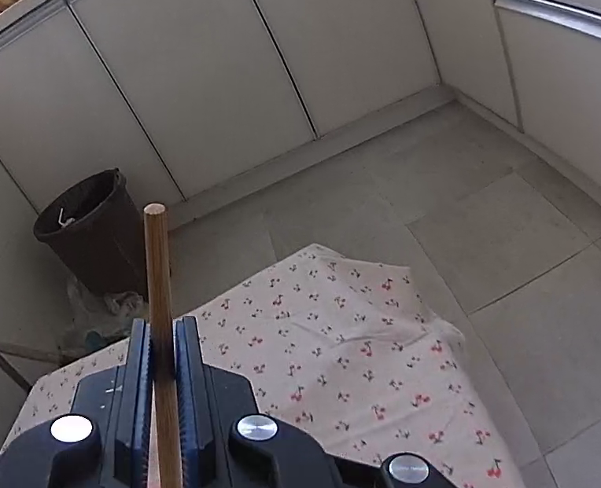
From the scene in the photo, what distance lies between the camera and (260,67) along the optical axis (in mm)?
1155

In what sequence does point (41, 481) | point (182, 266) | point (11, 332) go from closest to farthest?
1. point (41, 481)
2. point (11, 332)
3. point (182, 266)

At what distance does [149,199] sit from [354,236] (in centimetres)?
58.1

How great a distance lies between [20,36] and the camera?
0.956 meters

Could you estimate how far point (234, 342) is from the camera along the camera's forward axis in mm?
576

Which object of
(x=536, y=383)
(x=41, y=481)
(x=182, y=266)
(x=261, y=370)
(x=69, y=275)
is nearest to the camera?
(x=41, y=481)

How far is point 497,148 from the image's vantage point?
1.116m

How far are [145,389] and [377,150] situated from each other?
128.0cm

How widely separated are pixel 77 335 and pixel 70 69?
26.02 inches

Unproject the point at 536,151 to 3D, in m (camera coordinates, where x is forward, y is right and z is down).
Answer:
(1.024, 0.563, -0.198)

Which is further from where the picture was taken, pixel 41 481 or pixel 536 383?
pixel 536 383

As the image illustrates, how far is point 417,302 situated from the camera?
587mm

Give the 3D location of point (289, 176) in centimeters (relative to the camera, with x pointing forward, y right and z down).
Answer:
(136.6, -2.8, -18.9)

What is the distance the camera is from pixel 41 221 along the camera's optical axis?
3.518 feet

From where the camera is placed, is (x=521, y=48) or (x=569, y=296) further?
(x=521, y=48)

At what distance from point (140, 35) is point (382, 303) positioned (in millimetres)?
872

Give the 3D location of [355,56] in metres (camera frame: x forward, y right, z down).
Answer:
(1.198, 0.161, -0.476)

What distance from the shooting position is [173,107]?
115.8cm

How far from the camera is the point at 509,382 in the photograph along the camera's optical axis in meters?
0.682

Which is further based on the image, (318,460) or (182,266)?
(182,266)

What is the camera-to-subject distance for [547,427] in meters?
0.600

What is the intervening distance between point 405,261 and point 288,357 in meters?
0.504

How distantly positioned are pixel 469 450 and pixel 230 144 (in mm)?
1034
